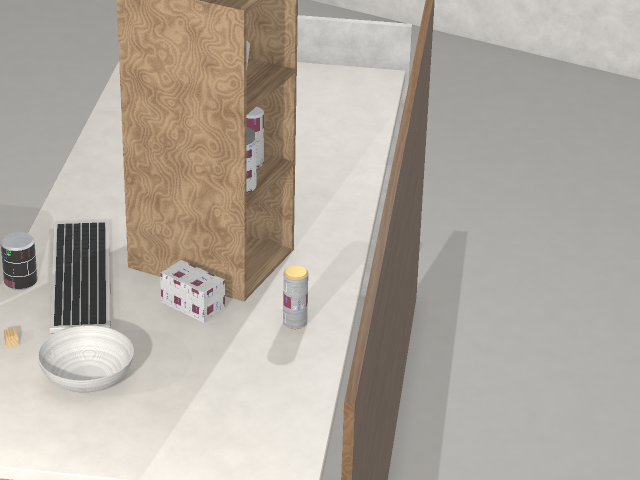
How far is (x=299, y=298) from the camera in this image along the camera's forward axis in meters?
3.75

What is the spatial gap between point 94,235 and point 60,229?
0.09 m

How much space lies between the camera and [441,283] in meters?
5.35

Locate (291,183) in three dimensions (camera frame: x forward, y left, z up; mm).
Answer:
(3960, 64, 127)

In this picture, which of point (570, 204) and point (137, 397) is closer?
point (137, 397)

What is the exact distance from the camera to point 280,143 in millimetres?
3920

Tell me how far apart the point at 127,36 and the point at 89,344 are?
64.9 centimetres

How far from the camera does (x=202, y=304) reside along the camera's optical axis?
3.78 metres

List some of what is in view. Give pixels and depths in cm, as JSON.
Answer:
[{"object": "bowl", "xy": [85, 357], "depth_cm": 366.8}, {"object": "can", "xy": [295, 297], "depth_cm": 374.2}]

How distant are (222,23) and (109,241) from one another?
733 millimetres

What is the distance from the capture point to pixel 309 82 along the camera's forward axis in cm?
479.3

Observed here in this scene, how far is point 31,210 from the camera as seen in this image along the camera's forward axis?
566.3 cm

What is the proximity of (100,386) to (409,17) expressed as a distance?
144.63 inches

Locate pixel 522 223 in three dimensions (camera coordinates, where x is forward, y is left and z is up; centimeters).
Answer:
(566.2, -65.3, 5.3)

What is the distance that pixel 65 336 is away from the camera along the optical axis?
3662 mm

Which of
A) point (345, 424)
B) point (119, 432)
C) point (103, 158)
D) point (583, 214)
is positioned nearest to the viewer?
point (345, 424)

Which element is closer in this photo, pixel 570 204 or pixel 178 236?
pixel 178 236

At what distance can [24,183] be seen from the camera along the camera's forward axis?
5.81 m
